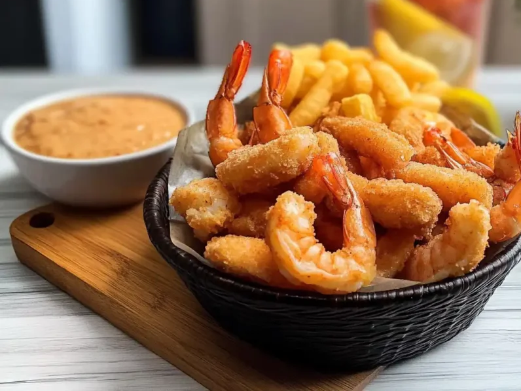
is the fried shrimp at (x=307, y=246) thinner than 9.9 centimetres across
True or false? true
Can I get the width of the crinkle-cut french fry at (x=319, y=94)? I'd put it at 1.4 centimetres.
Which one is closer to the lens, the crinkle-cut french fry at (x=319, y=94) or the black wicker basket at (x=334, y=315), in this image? The black wicker basket is closer.
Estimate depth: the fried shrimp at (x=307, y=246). 49.0 centimetres.
